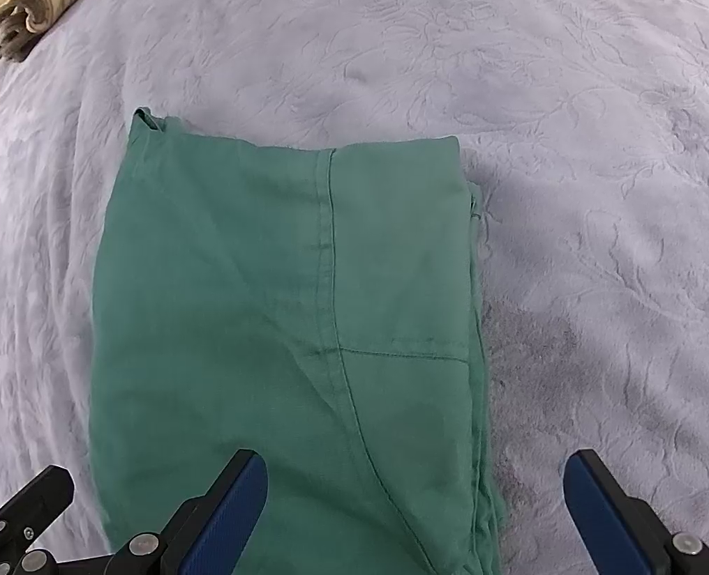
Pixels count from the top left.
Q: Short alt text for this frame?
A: Folded green fabric between gripper fingers
Q: Range to the lilac bedspread at 668,201? No need to be exact. Reply in plain English.
A: Its depth is about 204 millimeters.
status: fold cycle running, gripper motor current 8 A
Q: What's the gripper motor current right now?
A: The gripper motor current is 8 A.
Q: So how far is point 491,131 from the lilac bedspread at 668,201? No need to be exact. Reply in plain English.
A: About 120 millimeters.
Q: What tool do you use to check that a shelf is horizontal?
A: A spirit level
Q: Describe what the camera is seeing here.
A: A folded green cloth item with stitched seams lies on a pale lilac-grey textured cover, with dark gripper fingers with blue pads at the bottom and a bit of something tan in the top-left corner.
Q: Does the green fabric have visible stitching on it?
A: Yes, it does
